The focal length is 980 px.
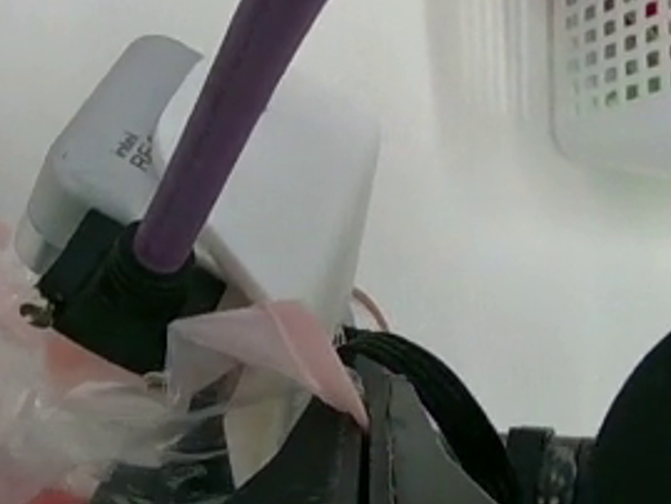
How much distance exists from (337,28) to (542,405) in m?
0.198

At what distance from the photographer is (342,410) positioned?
125 millimetres

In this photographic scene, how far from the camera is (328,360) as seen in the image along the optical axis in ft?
0.443

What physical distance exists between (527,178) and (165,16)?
19.0cm

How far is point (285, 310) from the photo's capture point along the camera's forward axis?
5.50 inches

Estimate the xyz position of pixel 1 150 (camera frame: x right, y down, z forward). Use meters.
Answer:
(-0.106, -0.032, 0.314)

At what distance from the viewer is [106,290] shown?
0.137m

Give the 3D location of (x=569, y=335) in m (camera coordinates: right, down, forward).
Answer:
(0.114, 0.041, 0.468)

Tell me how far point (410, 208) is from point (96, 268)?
282 millimetres

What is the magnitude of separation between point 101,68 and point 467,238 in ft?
0.582

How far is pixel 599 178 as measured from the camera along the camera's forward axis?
19.20 inches

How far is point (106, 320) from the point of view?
140 millimetres

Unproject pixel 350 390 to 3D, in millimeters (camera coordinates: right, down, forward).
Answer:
(2, 19, 130)

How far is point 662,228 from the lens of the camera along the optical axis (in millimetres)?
516

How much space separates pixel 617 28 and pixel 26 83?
243 millimetres

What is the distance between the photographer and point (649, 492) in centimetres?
10.7

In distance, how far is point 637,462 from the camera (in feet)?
0.356
